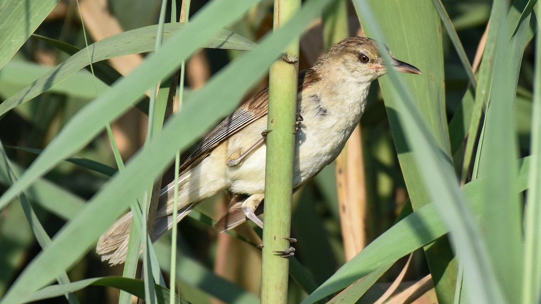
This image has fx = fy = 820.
Can the hand, opened 9.2 cm, get around the bird at (x=247, y=142)?
yes

Does the brown dry stalk at (x=352, y=194) measure wider than 3 cm across?
no

How far does the bird at (x=247, y=142) extend at its longest?
I make the bird at (x=247, y=142) about 19.1 cm.

What's the camera depth reading for the brown dry stalk at (x=352, y=194)?
About 45.9 cm from the camera.

